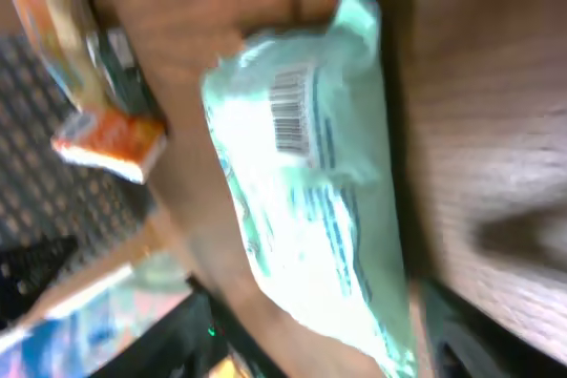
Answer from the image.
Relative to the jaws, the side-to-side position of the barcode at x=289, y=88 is 0.4 cm to the left.
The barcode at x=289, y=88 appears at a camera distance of 9.0 cm.
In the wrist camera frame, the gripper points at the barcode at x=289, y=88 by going up.
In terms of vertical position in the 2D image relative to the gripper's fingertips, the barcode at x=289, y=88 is further up.
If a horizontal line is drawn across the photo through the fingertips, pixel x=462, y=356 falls below it.
